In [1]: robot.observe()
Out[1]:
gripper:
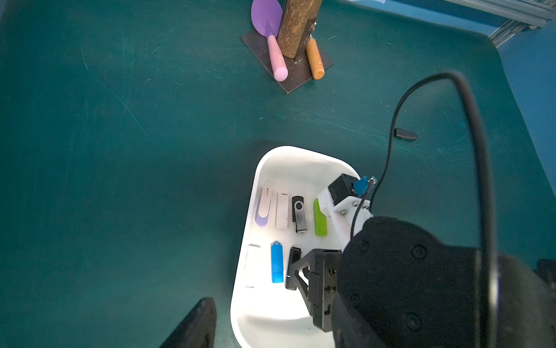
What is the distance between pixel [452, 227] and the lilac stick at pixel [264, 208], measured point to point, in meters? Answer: 0.374 m
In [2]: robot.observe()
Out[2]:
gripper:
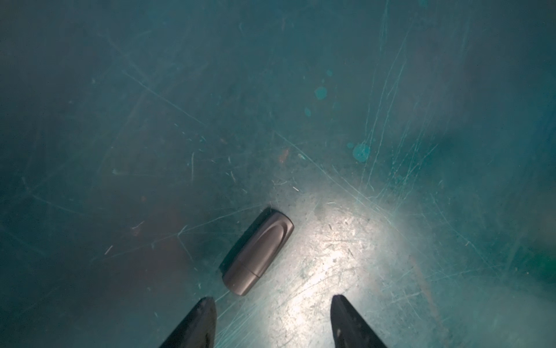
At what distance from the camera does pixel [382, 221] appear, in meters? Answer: 0.140 m
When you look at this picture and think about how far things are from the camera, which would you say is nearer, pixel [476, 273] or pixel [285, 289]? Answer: pixel [285, 289]
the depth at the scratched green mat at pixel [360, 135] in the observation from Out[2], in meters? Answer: 0.133 m
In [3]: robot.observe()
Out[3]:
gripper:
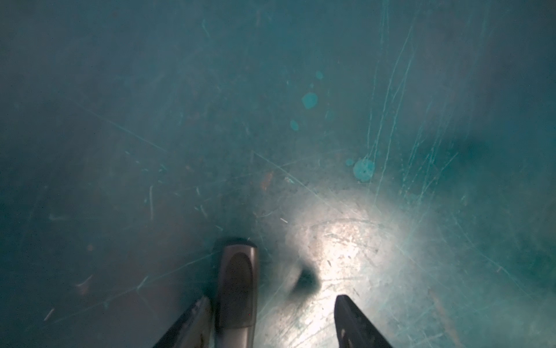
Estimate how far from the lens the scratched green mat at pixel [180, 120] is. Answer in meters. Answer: 0.092 m
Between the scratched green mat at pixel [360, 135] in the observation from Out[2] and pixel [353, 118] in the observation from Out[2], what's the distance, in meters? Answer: 0.012 m
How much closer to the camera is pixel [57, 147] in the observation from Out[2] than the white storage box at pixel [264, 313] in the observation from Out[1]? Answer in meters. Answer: 0.169 m
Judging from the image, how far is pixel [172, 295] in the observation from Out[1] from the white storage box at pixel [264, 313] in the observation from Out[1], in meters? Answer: 0.125 m
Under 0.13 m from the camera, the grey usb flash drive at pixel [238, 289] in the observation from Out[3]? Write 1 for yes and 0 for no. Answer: 1
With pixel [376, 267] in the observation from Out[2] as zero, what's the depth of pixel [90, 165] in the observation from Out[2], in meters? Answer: -0.036 m
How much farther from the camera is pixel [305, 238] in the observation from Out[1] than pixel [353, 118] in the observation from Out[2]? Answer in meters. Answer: 0.176 m
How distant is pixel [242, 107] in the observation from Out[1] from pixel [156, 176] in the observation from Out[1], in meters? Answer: 0.172 m
